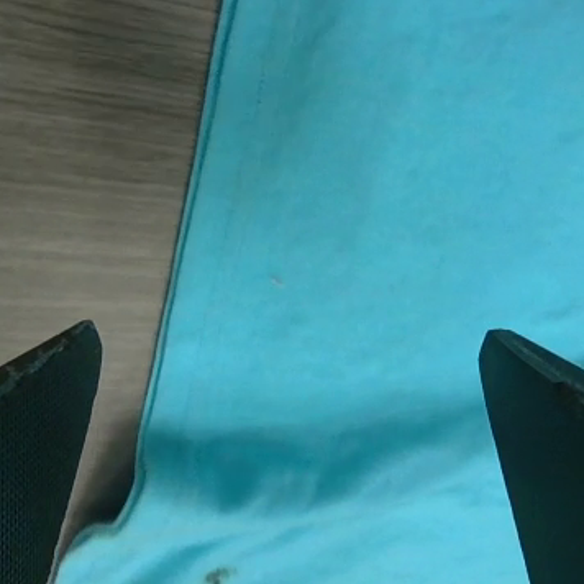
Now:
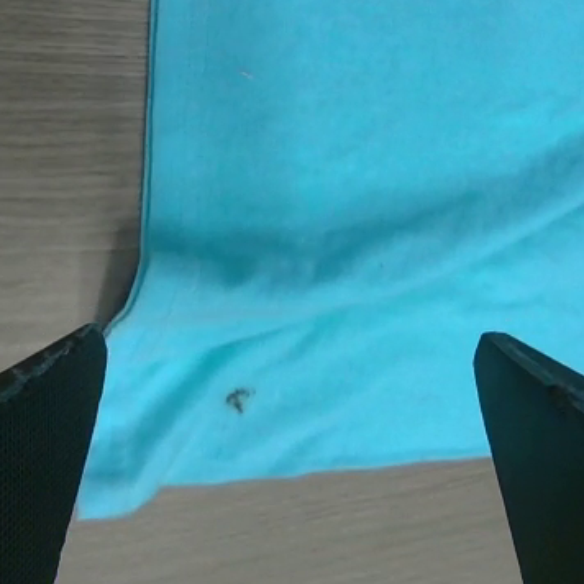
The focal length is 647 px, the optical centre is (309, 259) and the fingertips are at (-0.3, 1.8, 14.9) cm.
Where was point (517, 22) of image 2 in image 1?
[572, 234]
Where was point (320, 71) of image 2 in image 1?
[357, 279]
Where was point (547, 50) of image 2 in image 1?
out of view
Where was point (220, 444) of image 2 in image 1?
out of view
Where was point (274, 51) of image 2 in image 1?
[311, 260]
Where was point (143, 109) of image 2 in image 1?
[160, 310]
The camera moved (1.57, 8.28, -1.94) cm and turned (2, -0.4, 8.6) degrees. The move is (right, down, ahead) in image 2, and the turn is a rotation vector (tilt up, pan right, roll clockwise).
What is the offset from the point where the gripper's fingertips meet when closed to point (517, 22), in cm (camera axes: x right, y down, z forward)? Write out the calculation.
Match in image 1: (572, 234)
Lens distortion: small
With the camera's turn undone = (572, 234) rotated by (-2, 0.4, -8.6) degrees = (572, 217)
Shift in y = 217 − 22 = 195 px
Pixels from centre = 217 − 259 = -42 px
Depth = (focal length × move down − pixels from centre × move ahead) / shift = (647 × 8.28 − (-42) × (-1.94)) / 195 = (5357.16 − 81.48) / 195 = 5275.68 / 195 = 27.1 cm
Right of the camera = (x − centre x) × depth / focal length = (517 − 309) × 27.1 / 647 = 8.7 cm
Down from the camera = (y − centre y) × depth / focal length = (22 − 259) × 27.1 / 647 = -9.9 cm
Offset = (right, down, depth) − fingertips = (8.7, -9.9, 27.1) − (-0.3, 1.8, 14.9) = (9.0, -11.7, 12.2) cm
If I closed now, would that point be between the fingertips? no
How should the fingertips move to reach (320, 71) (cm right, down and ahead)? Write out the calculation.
Match in image 1: (357, 279)
Lens distortion: small
With the camera's turn undone = (357, 279) rotated by (-2, 0.4, -8.6) degrees = (366, 294)
Shift in y = 294 − 71 = 223 px
Pixels from centre = 294 − 259 = 35 px
Depth = (focal length × move down − pixels from centre × move ahead) / shift = (647 × 8.28 − 35 × (-1.94)) / 223 = (5357.16 − (-67.9)) / 223 = 5425.06 / 223 = 24.3 cm
Right of the camera = (x − centre x) × depth / focal length = (320 − 309) × 24.3 / 647 = 0.4 cm
Down from the camera = (y − centre y) × depth / focal length = (71 − 259) × 24.3 / 647 = -7.1 cm
Offset = (right, down, depth) − fingertips = (0.4, -7.1, 24.3) − (-0.3, 1.8, 14.9) = (0.7, -8.9, 9.4) cm
If I closed now, would that point be between the fingertips? no
